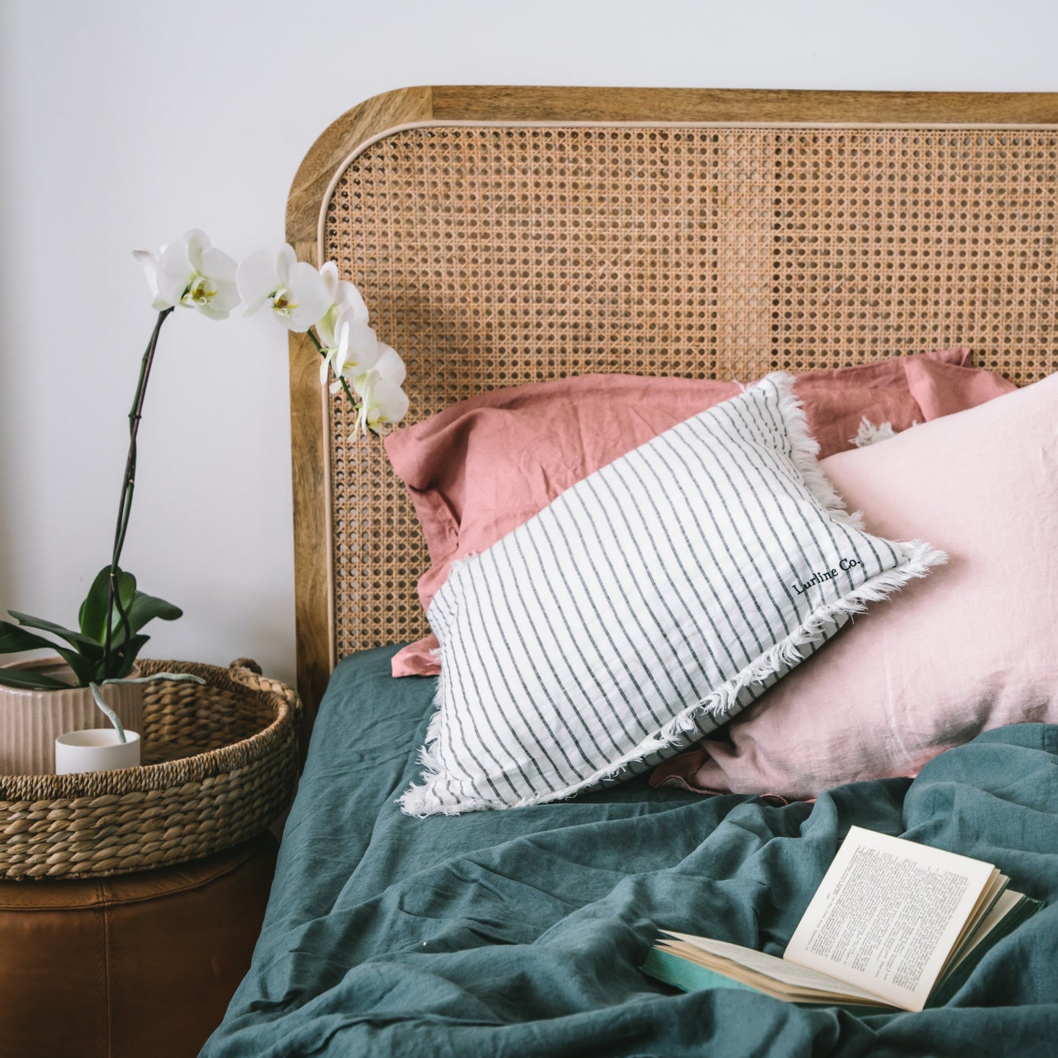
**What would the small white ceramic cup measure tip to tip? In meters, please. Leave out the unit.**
0.08

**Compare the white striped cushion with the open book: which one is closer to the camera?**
open book

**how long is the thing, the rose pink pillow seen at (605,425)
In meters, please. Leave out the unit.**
0.71

